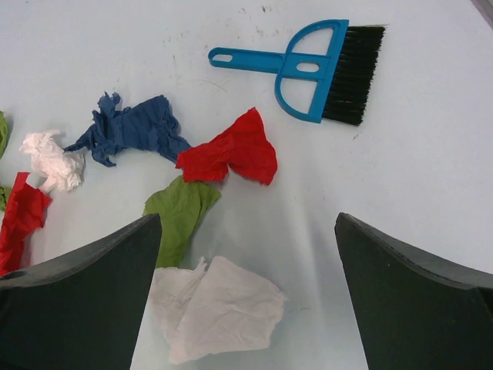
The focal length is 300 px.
Q1. the blue hand brush located at <323, 69> or the red scrap located at <232, 150> closer to fingers
A1. The red scrap.

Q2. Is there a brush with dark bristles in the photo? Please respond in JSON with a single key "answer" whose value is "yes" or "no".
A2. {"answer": "yes"}

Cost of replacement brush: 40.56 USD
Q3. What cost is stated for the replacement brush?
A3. 40.56 USD

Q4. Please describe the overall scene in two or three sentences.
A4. Crumpled scraps in red, green, dark blue and white are scattered over the left and central parts of a pale, plain surface. A blue hand brush with dark bristles lies near the top of the view. Two dark gripper fingers extend into the view from the lower left and lower right.

Q5. How far does the TCP still need to travel forward to reach the level of the small white wad located at <54, 162> (cm)? Round it.
A5. 11cm.

Q6. Side of the dark blue scrap located at <135, 131> with respect to the end effector: left or right?
A6. Left.

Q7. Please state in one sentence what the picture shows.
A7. The picture shows a blue hand brush and several crumpled scraps of various colours lying on a pale surface, with two dark gripper fingers in the foreground.

